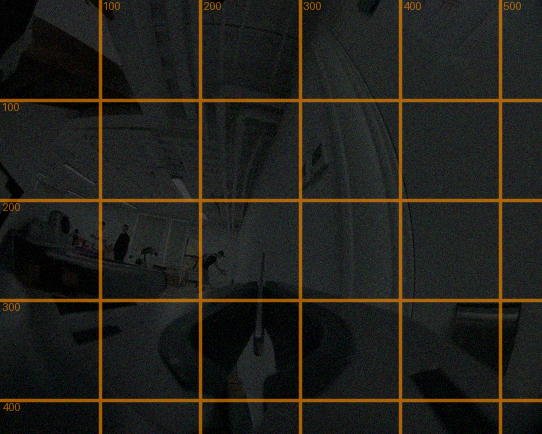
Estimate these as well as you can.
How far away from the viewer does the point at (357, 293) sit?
216 millimetres

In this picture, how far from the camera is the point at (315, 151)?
447 millimetres

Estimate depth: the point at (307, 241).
461 millimetres

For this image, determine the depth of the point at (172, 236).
3582 millimetres

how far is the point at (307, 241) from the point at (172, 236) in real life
4107 millimetres

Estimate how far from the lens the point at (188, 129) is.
1377 millimetres

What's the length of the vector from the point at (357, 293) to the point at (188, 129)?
1857 millimetres

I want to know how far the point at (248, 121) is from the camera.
1196 millimetres

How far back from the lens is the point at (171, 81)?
985 millimetres

